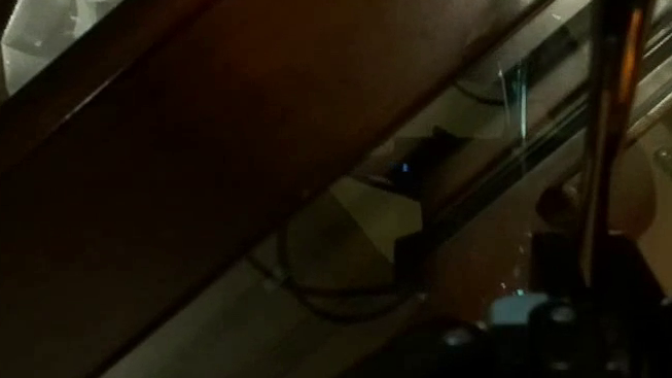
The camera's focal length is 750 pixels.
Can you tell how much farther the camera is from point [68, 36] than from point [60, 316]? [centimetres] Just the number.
45.3
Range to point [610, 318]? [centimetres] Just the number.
14.3
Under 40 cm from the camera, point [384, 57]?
Yes
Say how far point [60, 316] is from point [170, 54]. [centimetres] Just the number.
9.1
